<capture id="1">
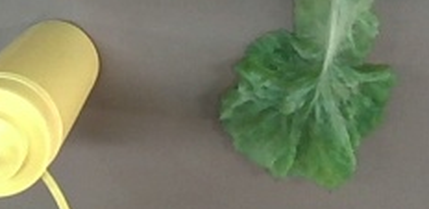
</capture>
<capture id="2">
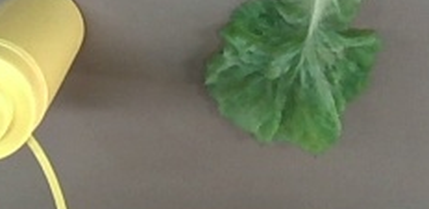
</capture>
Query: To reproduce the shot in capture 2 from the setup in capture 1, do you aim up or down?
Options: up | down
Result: down
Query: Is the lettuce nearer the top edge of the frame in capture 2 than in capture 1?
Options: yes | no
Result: yes
